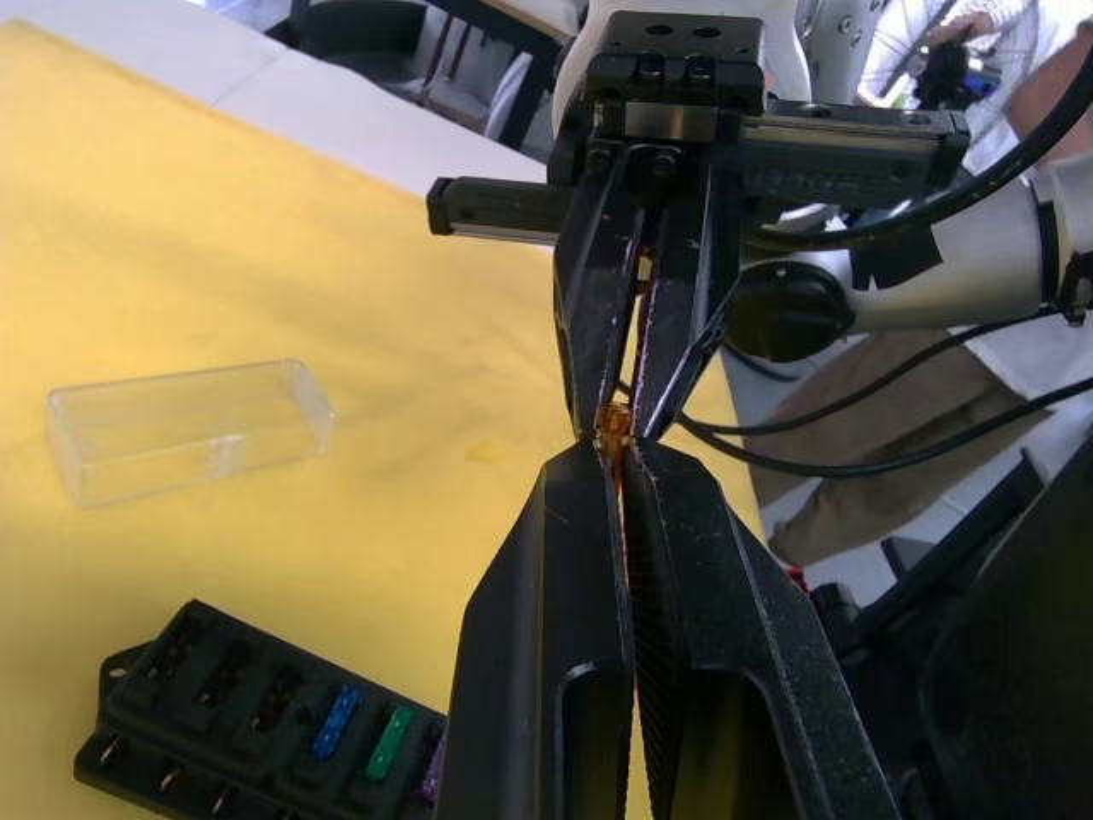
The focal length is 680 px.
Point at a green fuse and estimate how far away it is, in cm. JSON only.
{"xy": [390, 743], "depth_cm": 18.2}
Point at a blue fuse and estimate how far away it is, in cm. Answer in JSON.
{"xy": [335, 723], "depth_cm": 18.1}
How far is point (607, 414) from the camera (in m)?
0.101
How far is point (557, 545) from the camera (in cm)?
6.9
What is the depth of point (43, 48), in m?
0.422
